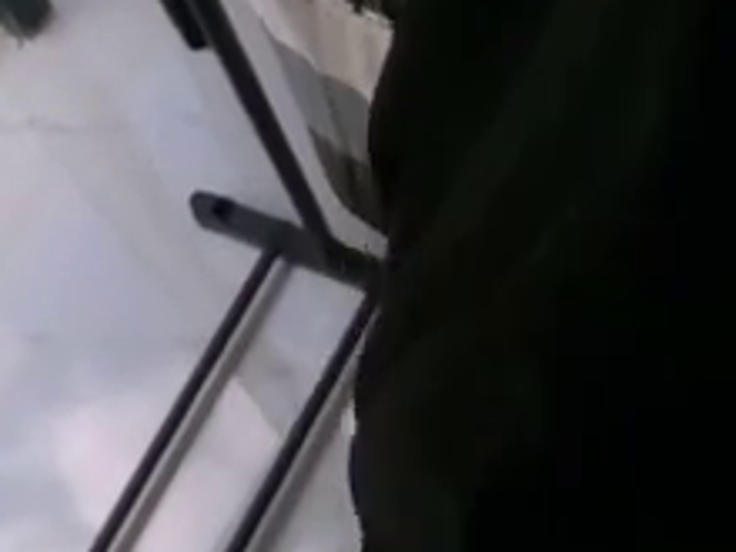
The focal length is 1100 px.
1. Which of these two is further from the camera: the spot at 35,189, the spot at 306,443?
The spot at 35,189
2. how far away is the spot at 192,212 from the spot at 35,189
0.23 m
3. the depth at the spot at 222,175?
1.37 m
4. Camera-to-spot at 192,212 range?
1.35 m
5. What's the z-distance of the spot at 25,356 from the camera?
1.29 m
